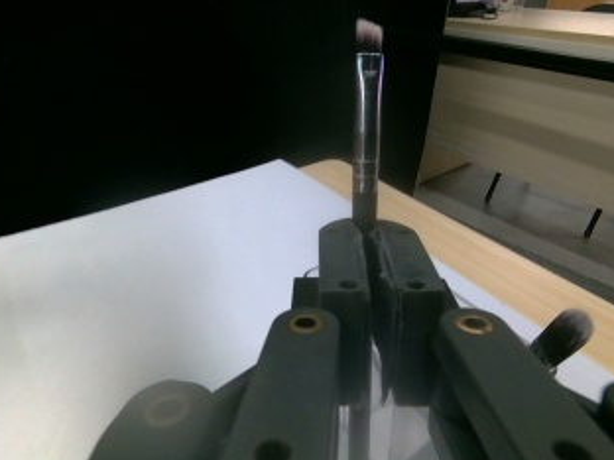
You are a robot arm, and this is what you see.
est. distance the slim black-handled makeup brush at <365, 142> to the spot at pixel <461, 126>: 1624mm
the spot at pixel <286, 256> ↔ the spot at pixel <357, 341> distance: 360mm
the slim black-handled makeup brush at <365, 142>-to-spot at pixel <286, 256> depth gap: 331mm
sensor-to-spot at pixel <341, 197> distance: 537mm
the spot at pixel <461, 126> to the spot at pixel <368, 146> depth separation: 1476mm
the spot at pixel <357, 341> range from camera: 78mm
camera depth of the spot at pixel <311, 384>: 57mm
the spot at pixel <368, 146> distance from the spot at pixel <536, 22>: 1558mm
